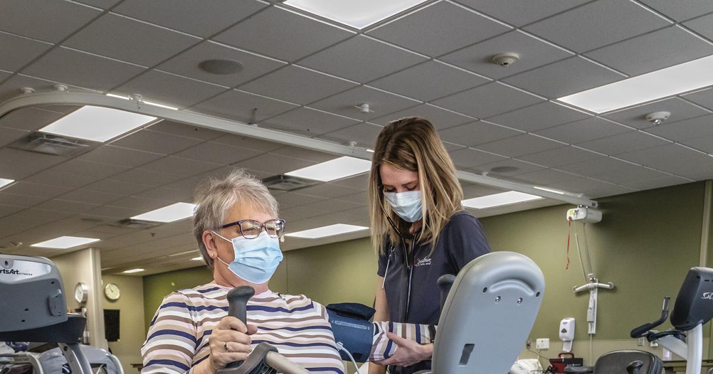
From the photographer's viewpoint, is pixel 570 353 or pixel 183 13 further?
pixel 570 353

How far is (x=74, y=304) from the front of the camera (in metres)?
13.5

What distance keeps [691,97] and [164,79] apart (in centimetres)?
417

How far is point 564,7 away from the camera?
175 inches

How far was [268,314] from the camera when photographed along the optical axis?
166 centimetres

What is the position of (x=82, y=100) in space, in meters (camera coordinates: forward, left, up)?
(5.59, 2.04, 0.65)

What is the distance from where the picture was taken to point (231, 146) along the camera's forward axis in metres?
7.15

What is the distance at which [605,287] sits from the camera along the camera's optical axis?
9633 mm

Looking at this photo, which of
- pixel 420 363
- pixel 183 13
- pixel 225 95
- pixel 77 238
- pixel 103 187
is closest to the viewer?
pixel 420 363

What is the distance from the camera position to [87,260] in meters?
13.1

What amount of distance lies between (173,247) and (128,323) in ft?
17.9

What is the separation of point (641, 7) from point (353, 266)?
895 centimetres

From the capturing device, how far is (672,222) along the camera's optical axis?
916 centimetres

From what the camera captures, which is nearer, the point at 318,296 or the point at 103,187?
the point at 103,187

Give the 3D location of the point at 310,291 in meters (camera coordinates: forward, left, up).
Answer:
(13.77, 0.84, -1.92)

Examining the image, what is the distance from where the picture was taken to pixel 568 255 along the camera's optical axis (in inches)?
397

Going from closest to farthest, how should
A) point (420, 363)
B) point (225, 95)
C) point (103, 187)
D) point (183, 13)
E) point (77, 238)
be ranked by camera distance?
point (420, 363), point (183, 13), point (225, 95), point (103, 187), point (77, 238)

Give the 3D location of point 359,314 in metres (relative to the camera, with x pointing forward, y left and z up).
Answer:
(1.70, -0.01, -0.29)

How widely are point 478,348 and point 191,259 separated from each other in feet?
47.9

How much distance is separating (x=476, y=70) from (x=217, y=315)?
4.16 meters

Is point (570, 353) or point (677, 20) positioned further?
point (570, 353)

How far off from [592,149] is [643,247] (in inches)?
96.3

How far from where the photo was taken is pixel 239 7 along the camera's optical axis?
4375 mm
